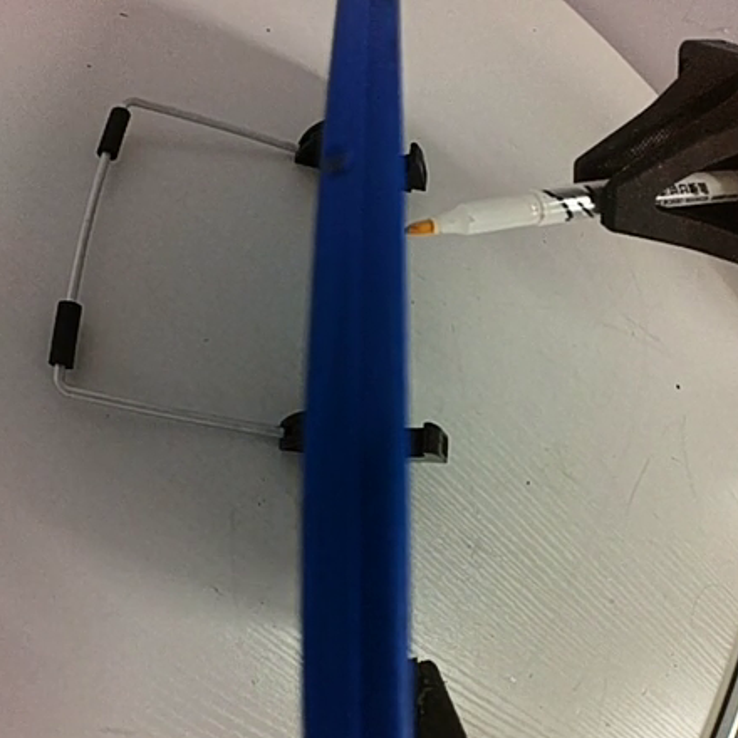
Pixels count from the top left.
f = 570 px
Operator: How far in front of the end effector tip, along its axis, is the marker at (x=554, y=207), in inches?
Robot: About 3.4 inches.
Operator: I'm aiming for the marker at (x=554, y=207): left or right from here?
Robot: Right.
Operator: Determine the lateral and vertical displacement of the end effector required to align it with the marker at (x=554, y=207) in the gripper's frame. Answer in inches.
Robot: 1.6 inches to the right; 2.8 inches up.
